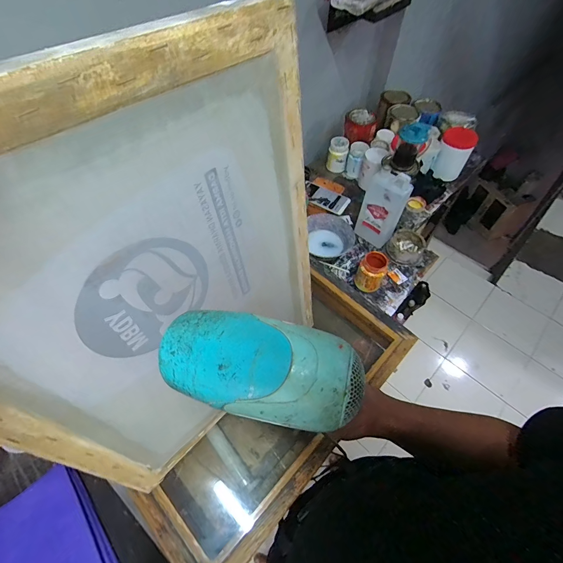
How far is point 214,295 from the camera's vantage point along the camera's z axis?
329mm

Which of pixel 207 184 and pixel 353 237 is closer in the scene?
pixel 207 184

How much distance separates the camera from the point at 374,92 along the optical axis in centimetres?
124.0

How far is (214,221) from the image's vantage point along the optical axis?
282 millimetres

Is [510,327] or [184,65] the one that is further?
[510,327]

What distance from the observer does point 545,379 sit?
1.454m

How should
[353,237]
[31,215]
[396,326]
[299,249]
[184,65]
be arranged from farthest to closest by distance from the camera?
[353,237] → [396,326] → [299,249] → [184,65] → [31,215]

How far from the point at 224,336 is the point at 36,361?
0.141m

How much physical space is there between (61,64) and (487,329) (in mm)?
1867

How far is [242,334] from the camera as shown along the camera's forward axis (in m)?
0.213

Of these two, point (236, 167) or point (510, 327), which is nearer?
point (236, 167)

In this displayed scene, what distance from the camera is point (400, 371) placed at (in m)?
1.441

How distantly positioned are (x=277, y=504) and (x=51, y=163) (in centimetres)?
47.5

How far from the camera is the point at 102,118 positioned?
18.2cm

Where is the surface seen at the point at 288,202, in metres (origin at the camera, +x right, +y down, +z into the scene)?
(0.008, -0.089, 0.347)

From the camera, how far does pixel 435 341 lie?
155.9cm

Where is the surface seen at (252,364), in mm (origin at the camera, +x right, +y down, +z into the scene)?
(-19, 54, 199)

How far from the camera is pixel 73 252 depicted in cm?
20.5

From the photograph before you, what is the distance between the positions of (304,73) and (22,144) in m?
1.044

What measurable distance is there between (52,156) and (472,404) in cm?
166.8

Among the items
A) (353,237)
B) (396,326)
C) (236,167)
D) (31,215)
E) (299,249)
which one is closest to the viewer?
(31,215)

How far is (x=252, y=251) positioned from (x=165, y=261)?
4.10 inches

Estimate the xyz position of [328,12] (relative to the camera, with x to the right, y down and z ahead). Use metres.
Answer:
(0.130, -0.745, 0.852)
